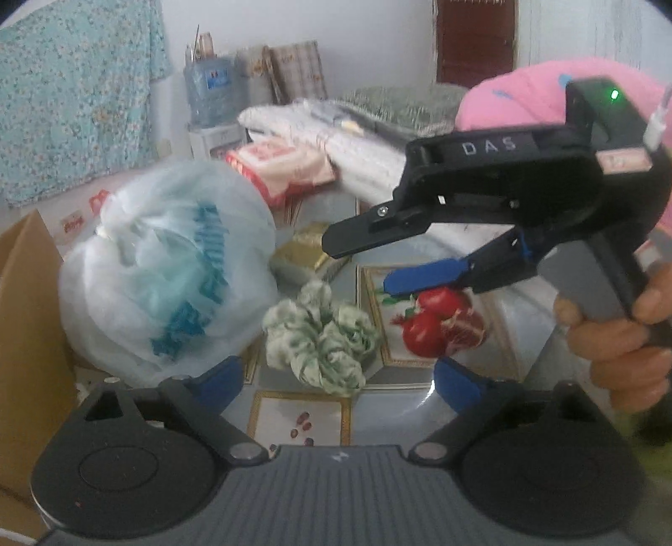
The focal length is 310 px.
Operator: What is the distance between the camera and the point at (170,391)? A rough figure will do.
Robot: The point at (170,391) sits about 80 mm away.
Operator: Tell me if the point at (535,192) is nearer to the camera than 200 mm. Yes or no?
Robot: Yes.
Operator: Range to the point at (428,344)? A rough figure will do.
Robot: 212 mm from the camera.
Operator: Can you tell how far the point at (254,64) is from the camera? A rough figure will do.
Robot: Approximately 1326 mm.
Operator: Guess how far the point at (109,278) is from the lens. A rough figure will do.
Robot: The camera is 157 mm from the point at (109,278).
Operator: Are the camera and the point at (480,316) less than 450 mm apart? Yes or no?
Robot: Yes.
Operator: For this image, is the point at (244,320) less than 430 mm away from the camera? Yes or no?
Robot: Yes.
